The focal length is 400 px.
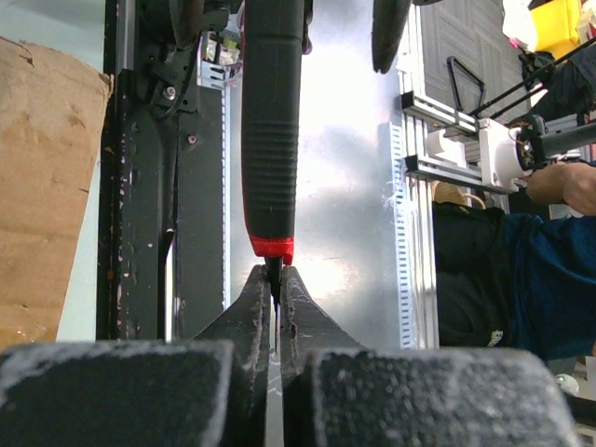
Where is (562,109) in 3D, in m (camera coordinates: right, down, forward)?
(1.373, -0.592, 2.117)

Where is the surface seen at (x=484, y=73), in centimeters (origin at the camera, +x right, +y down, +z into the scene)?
(137.1, -110.7, 298.6)

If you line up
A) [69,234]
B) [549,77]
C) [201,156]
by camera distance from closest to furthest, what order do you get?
[69,234]
[201,156]
[549,77]

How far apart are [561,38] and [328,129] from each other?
3720 mm

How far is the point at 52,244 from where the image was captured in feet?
0.58

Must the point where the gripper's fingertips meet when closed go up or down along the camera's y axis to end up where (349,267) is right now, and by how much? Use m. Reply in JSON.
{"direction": "down", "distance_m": 0.050}

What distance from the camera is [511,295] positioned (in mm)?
986

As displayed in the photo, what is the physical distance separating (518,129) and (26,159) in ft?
3.16

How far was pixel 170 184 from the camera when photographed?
43.3 cm

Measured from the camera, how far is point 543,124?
0.87 metres

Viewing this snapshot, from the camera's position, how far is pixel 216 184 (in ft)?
1.55

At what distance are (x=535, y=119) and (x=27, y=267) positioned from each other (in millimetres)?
964

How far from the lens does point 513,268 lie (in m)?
1.00

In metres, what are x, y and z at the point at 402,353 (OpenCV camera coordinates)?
(0.009, 0.011, 0.035)

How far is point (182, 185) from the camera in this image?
1.443ft

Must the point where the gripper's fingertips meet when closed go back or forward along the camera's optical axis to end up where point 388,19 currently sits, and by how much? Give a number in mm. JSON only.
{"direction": "back", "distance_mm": 29}

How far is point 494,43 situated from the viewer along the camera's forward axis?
3178 millimetres

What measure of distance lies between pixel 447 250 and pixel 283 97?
33.56 inches

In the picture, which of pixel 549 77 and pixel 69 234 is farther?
pixel 549 77

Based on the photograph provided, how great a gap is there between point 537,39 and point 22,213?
4.28 m

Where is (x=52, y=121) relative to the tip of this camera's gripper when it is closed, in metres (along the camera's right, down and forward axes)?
(-0.105, -0.065, 0.030)

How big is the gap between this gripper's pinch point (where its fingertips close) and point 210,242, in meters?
0.32

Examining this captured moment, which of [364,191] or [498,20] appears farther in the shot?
[498,20]

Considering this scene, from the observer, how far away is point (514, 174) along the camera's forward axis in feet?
3.00

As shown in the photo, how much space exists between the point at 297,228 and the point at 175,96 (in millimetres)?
233

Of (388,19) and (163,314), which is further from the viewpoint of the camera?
(163,314)

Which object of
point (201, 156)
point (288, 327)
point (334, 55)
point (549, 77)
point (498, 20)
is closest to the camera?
point (288, 327)
